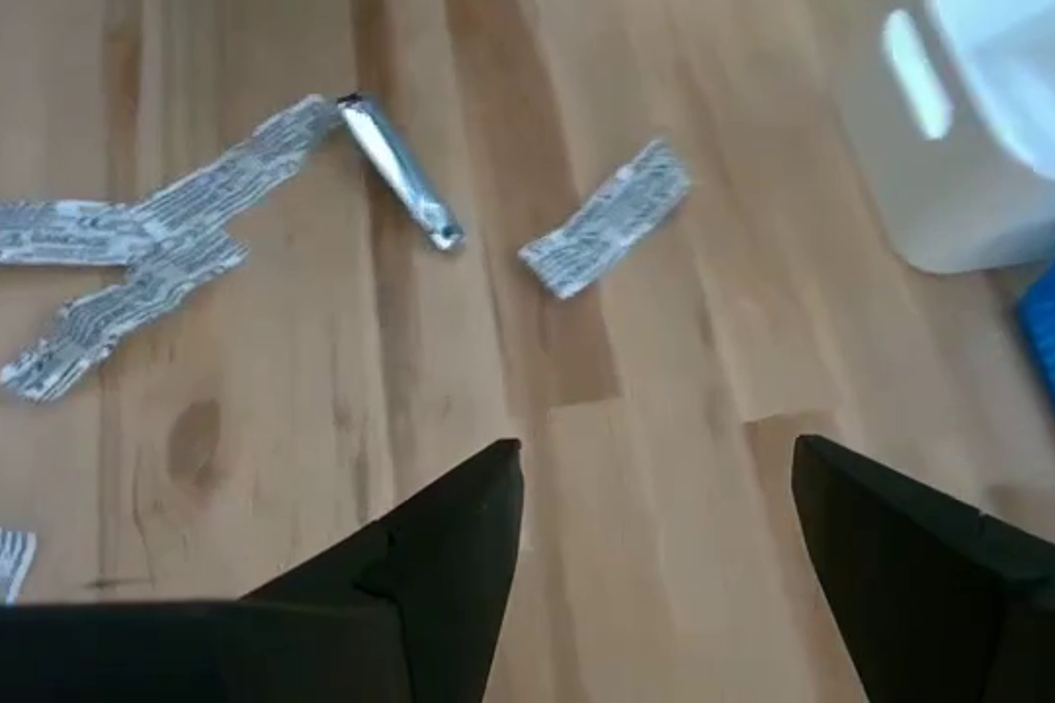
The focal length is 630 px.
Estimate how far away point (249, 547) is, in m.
0.209
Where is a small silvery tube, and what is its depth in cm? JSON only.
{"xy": [368, 124], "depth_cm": 26.0}
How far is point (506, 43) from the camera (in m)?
0.301
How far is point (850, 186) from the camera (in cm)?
29.7
